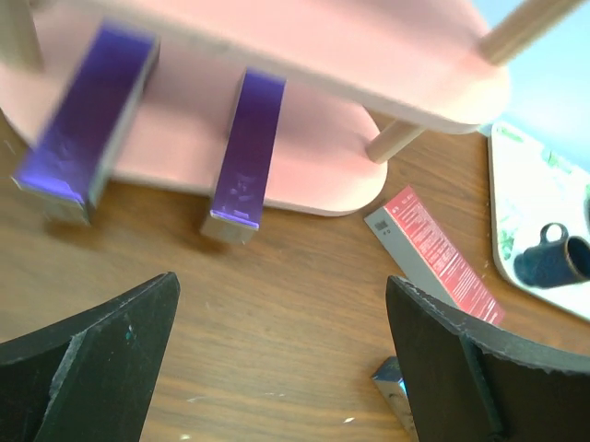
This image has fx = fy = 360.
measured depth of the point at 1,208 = 27.9 cm
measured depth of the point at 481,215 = 53.9 cm
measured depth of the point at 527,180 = 61.9 cm
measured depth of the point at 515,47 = 28.6 cm
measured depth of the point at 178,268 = 32.2 cm
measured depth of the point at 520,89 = 58.0 cm
